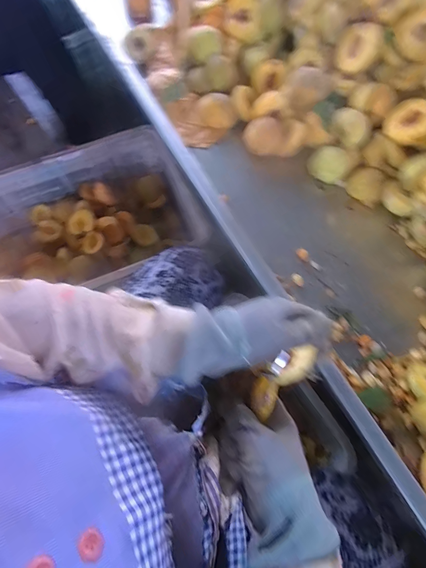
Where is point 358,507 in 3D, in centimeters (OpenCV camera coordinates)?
(18.5, 28.4, 39.5)

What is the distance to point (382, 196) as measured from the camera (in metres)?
0.526

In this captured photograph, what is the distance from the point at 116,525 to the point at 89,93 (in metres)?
1.224

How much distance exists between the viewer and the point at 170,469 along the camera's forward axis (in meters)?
0.337

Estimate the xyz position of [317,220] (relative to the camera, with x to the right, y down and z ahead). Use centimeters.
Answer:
(17.5, -10.7, 52.1)

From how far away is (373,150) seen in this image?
51.7 cm

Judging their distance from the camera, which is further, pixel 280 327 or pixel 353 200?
pixel 353 200

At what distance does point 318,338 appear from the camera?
28.6cm

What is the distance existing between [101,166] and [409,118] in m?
0.683

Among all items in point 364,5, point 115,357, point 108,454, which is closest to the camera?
point 108,454

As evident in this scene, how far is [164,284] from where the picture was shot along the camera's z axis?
0.484 meters

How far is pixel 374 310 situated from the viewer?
1.518ft

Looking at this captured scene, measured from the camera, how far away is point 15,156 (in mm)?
1215

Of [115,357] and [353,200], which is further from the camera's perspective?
[353,200]

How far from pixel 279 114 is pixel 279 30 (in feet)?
0.639

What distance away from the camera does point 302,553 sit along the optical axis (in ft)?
0.720

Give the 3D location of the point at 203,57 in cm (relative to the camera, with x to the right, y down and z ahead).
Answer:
(-1.9, -45.0, 61.5)

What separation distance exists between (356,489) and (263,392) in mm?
267

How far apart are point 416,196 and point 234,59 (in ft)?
1.452

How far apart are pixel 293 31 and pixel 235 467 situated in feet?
2.373

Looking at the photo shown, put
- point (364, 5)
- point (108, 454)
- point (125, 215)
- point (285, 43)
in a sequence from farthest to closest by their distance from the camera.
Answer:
1. point (125, 215)
2. point (285, 43)
3. point (364, 5)
4. point (108, 454)

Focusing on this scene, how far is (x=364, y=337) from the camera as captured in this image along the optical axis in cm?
44.2

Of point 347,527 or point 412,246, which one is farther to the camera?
point 412,246
